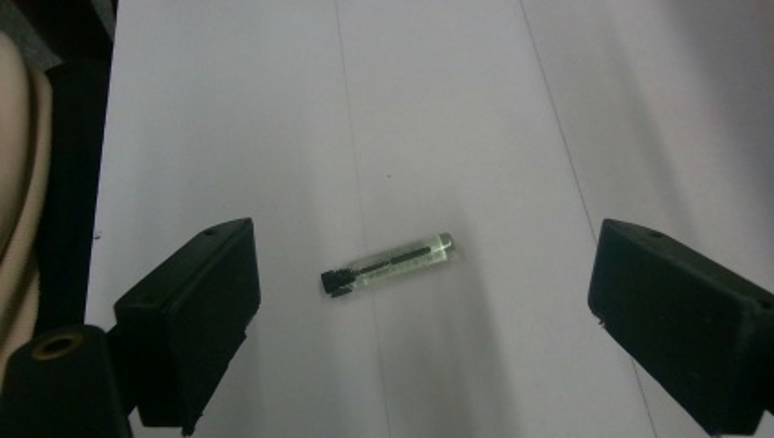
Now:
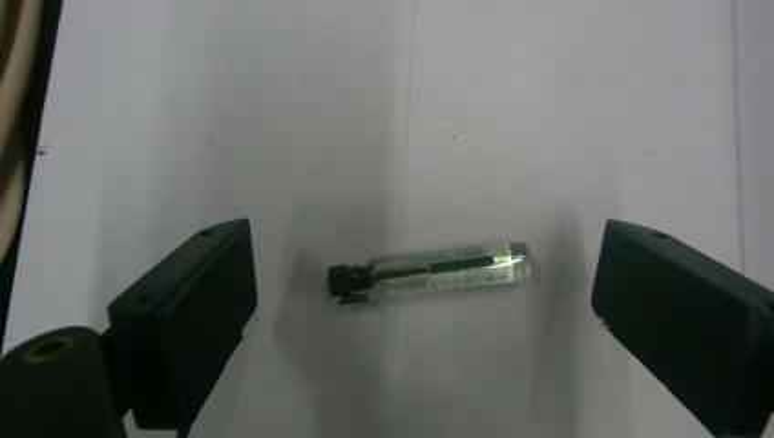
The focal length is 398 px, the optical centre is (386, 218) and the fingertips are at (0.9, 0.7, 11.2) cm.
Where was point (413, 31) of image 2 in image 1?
[350, 115]
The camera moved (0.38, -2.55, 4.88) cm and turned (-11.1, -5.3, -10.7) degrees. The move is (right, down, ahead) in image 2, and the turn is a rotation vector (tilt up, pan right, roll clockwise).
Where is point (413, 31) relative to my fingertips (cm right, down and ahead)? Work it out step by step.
Match in image 1: (350, 115)
Lens distortion: small
Without the rotation = (350, 115) rotated by (11.1, 5.3, 10.7) degrees = (414, 26)
Disparity in y = 26 - 31 = -5 px, too small to triangulate
Depth ≈ 11.8 cm
Right of the camera = (x - centre x) * depth / focal length = (413 - 386) * 11.8 / 398 = 0.8 cm
Down from the camera = (y - centre y) * depth / focal length = (31 - 218) * 11.8 / 398 = -5.5 cm
Offset = (right, down, depth) - fingertips = (0.8, -5.5, 11.8) - (0.9, 0.7, 11.2) = (-0.1, -6.2, 0.6) cm
Would the fingertips close on that exact spot? no
